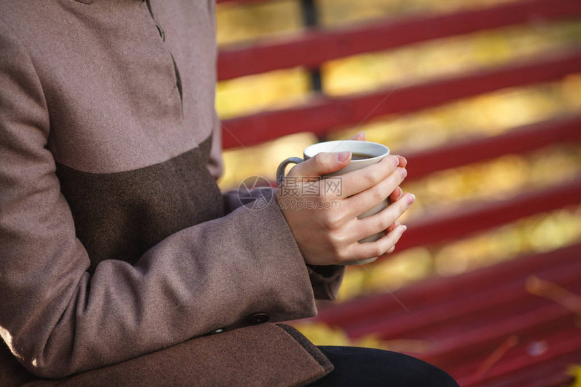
* **real distance the white ceramic mug near column 353, row 165 to the spot at pixel column 5, row 131:** 12 inches
* **the white ceramic mug depth:** 30 inches
* **camera-to-spot at pixel column 5, row 131 distance:** 27 inches
* **estimated depth of the spot at pixel column 291, row 241:** 29 inches
* **depth reading for the spot at pixel column 344, row 248:** 29 inches
